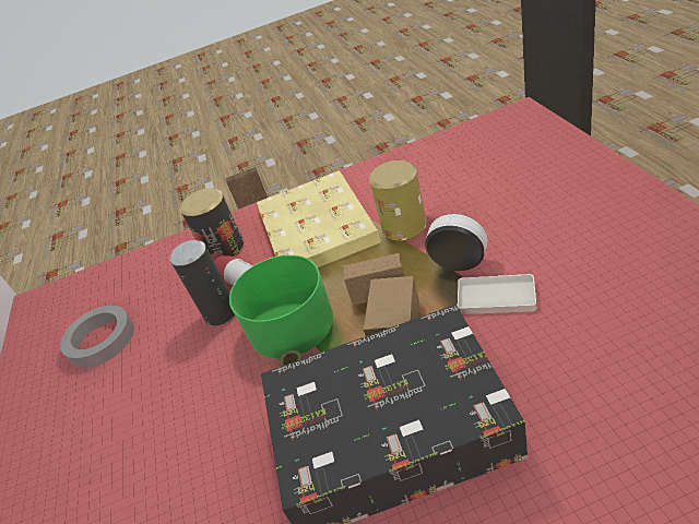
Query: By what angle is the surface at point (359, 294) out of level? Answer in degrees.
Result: 90°
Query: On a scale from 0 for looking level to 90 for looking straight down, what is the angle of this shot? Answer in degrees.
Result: 39°
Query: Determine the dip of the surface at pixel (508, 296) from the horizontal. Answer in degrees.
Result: 0°
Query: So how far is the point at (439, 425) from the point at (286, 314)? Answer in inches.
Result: 10.0 inches
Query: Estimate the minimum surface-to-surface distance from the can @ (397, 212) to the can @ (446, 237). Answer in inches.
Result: 2.2 inches
